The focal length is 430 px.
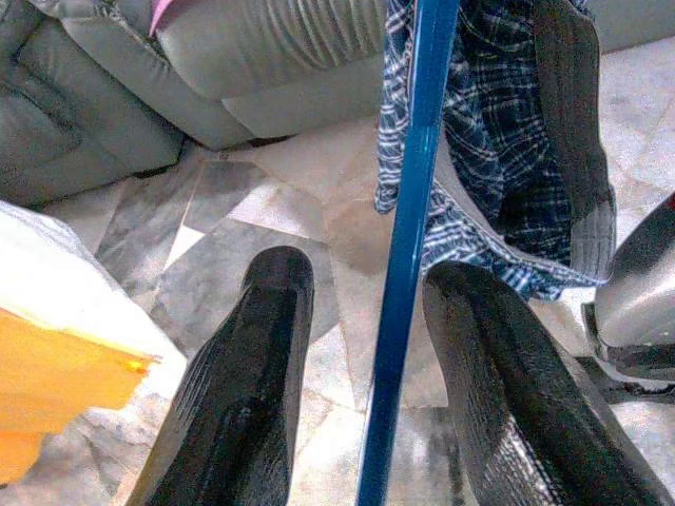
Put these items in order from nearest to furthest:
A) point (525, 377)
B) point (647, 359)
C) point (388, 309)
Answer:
1. point (525, 377)
2. point (388, 309)
3. point (647, 359)

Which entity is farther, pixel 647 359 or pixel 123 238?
pixel 123 238

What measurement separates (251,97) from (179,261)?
46.5 cm

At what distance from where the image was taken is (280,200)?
3.486ft

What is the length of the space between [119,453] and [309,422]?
18.18 inches

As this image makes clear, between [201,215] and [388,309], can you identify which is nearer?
[388,309]

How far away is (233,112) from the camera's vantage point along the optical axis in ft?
3.177

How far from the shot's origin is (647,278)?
286mm

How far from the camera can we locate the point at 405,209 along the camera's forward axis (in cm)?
9.8

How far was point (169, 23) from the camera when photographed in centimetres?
78.4

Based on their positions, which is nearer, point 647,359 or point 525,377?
point 525,377

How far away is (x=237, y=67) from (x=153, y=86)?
24.0cm

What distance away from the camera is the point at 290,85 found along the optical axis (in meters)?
0.892

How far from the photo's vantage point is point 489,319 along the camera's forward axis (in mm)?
72

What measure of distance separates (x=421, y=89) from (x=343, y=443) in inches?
30.17

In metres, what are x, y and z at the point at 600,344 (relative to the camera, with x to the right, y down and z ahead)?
(0.230, 0.081, 0.377)

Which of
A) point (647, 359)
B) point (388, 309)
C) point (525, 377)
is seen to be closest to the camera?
point (525, 377)

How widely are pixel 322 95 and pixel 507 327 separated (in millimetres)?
930

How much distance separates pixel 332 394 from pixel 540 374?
78.9 centimetres

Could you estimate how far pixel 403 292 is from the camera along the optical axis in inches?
3.82

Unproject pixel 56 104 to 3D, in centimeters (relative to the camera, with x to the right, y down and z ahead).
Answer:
(-66.2, -34.5, 99.2)

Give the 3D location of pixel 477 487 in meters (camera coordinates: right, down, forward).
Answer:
(0.022, 0.038, 0.069)

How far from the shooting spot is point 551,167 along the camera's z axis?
302 millimetres
